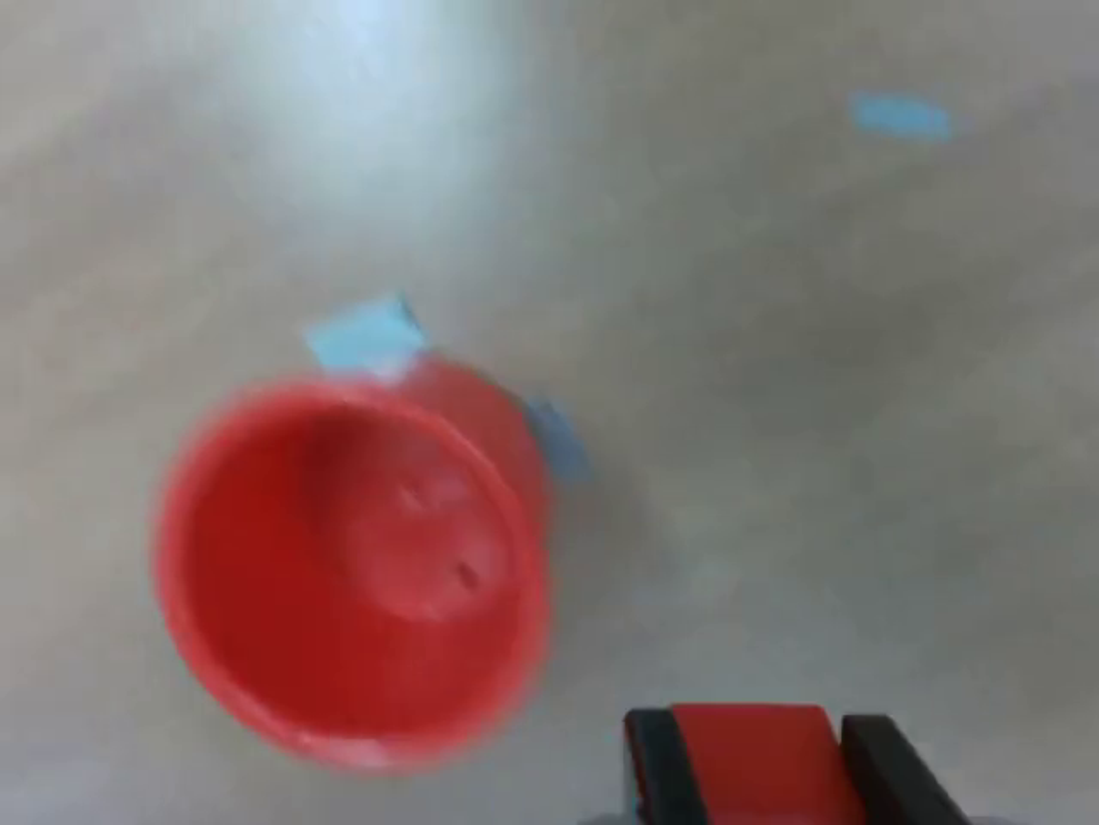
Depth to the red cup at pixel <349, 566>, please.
Somewhere near 32 cm.
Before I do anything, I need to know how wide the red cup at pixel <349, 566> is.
The red cup at pixel <349, 566>: about 10 cm.
